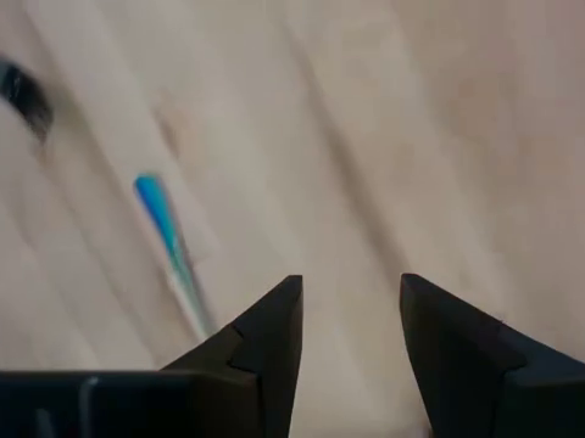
In terms of distance to the camera, between pixel (43, 315) and pixel (244, 91) the larger belongs to pixel (43, 315).
In terms of distance to the camera, between pixel (288, 110) and pixel (441, 295) the larger belongs to pixel (288, 110).
In terms of distance to the camera, between pixel (11, 157) and pixel (249, 318) the larger belongs to pixel (11, 157).
